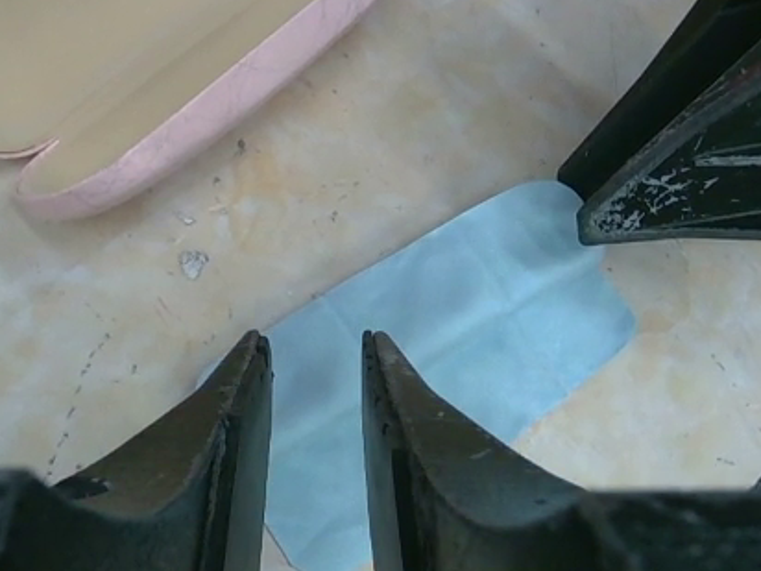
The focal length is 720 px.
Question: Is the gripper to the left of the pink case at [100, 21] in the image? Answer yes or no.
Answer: no

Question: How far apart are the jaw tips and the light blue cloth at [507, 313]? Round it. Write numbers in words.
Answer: ten centimetres

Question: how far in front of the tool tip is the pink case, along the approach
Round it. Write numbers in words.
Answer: twelve centimetres

